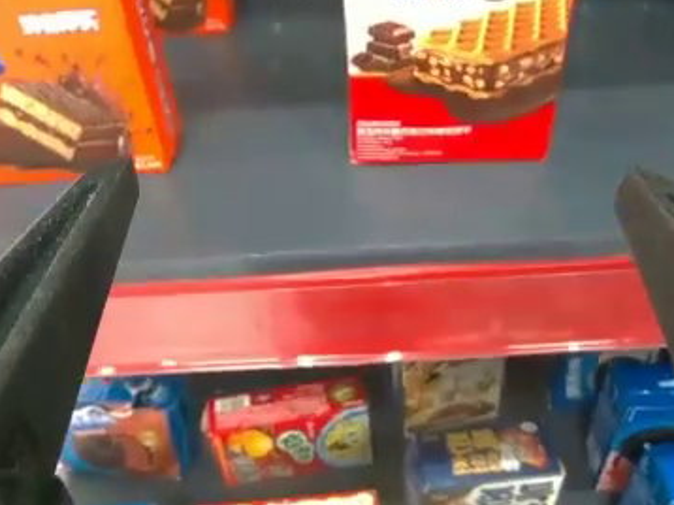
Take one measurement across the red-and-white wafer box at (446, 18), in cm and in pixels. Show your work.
Physical size ≈ 9.7 cm
Endpoints: (345, 18), (569, 18)
Size in pixels = 569 − 345 = 224 px
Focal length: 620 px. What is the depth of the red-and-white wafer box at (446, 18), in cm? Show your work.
Distance = focal length × physical size ÷ size in pixels = 620 × 9.7 ÷ 224 = 26.8 cm
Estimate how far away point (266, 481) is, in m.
0.632
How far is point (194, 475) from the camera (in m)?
0.640
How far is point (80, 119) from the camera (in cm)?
30.8
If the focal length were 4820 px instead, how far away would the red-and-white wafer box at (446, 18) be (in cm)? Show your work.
Distance = focal length × physical size ÷ size in pixels = 4820 × 9.7 ÷ 224 = 208.7 cm
